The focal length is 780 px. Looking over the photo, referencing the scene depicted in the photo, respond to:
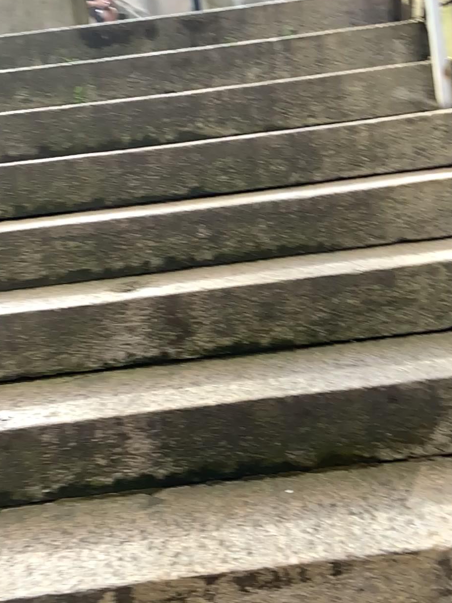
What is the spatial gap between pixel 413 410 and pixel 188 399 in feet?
1.45

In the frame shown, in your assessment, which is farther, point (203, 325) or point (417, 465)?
point (203, 325)

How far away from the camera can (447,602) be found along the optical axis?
1.29 m

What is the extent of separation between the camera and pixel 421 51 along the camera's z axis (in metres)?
2.71

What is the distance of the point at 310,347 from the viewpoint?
5.90ft

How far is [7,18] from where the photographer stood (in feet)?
14.7

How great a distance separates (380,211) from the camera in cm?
211

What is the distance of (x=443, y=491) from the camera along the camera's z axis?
4.63 feet

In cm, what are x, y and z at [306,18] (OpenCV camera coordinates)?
(33, -114, 314)

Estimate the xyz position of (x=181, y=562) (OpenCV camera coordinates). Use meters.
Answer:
(-0.07, 0.42, 1.27)

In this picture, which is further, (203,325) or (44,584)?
(203,325)

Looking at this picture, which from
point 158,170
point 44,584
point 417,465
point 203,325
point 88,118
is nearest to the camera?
point 44,584

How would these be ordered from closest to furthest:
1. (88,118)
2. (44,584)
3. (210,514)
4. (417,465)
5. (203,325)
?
(44,584), (210,514), (417,465), (203,325), (88,118)

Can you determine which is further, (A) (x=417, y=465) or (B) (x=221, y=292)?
(B) (x=221, y=292)

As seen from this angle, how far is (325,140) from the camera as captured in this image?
2.41 m

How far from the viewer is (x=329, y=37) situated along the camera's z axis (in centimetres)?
290

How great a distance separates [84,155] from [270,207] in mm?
680

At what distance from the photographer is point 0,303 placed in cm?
187

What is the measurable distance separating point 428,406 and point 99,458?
0.65 metres

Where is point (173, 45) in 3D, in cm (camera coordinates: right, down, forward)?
(-21, -103, 312)

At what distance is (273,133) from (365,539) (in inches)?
57.2

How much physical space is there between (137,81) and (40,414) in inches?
64.9

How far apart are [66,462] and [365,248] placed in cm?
98
